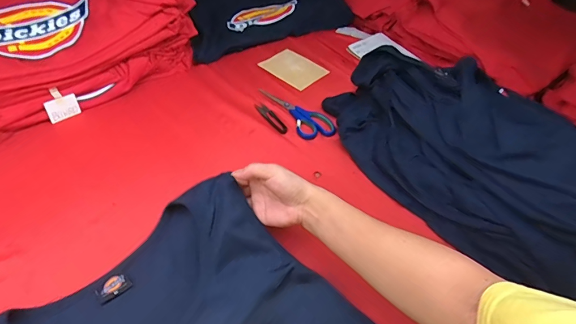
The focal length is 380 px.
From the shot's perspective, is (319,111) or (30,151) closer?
(30,151)

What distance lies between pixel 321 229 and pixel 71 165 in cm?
42.6

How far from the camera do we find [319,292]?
0.482 metres

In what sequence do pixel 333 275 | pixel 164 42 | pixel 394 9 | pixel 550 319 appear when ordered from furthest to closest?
pixel 394 9 → pixel 164 42 → pixel 333 275 → pixel 550 319

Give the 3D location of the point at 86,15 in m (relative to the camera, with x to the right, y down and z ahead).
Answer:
(-0.383, -0.280, 0.690)

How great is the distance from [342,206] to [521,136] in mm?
317

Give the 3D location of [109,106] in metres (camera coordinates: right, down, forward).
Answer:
(-0.345, -0.107, 0.711)

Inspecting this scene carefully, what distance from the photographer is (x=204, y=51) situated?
32.51 inches

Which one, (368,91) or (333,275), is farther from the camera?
(368,91)

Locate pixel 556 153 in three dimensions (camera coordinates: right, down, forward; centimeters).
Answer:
(37.5, -1.3, 57.7)

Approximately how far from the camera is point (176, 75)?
78.9 cm

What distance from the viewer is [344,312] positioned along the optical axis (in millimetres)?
476

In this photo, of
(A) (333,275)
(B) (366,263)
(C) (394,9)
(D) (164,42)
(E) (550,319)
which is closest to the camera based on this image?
(E) (550,319)

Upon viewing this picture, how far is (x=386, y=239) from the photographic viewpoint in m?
0.444

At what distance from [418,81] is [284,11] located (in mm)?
477

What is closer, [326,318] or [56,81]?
[326,318]

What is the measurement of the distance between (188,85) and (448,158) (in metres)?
0.504

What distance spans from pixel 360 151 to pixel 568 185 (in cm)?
28.2

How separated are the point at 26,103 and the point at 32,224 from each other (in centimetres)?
22.8

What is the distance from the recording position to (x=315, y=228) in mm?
494

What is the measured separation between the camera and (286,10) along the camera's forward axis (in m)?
1.007

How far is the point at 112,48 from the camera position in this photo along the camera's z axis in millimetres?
682

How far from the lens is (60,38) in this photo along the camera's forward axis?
66.6 cm
